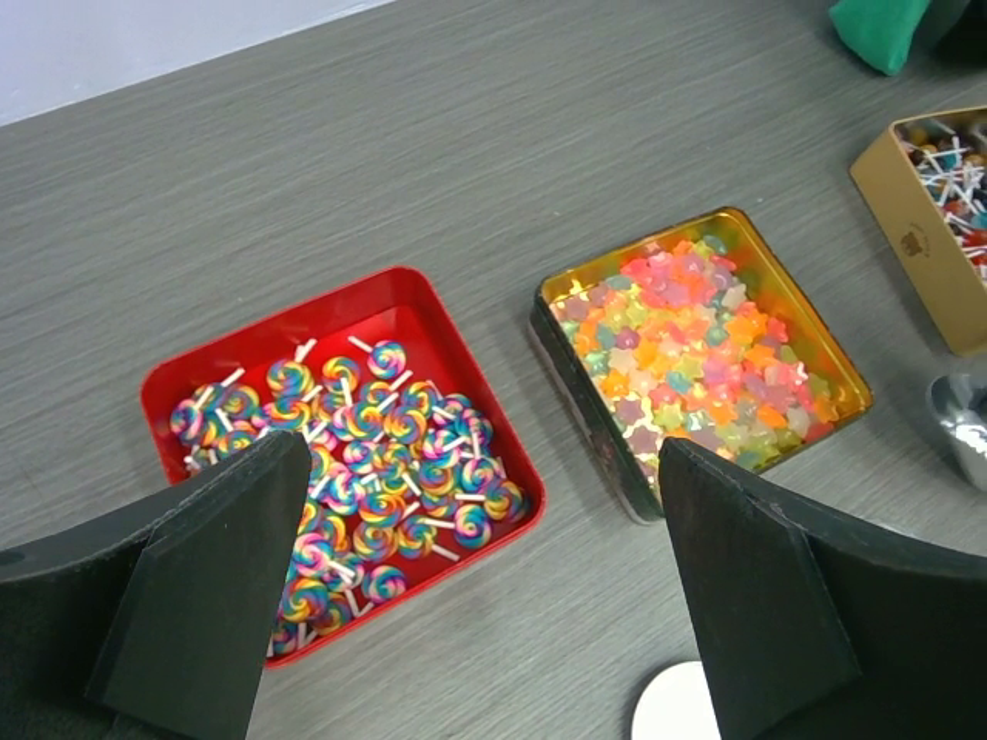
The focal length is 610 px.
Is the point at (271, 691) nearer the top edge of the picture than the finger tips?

No.

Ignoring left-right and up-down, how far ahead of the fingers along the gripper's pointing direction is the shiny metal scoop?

The shiny metal scoop: 16.5 centimetres.

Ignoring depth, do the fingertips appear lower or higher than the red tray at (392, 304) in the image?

In the image, the fingertips appear lower than the red tray at (392, 304).

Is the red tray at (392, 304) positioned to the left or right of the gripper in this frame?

Hmm, left.

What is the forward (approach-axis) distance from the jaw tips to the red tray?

Something like 22.7 centimetres.

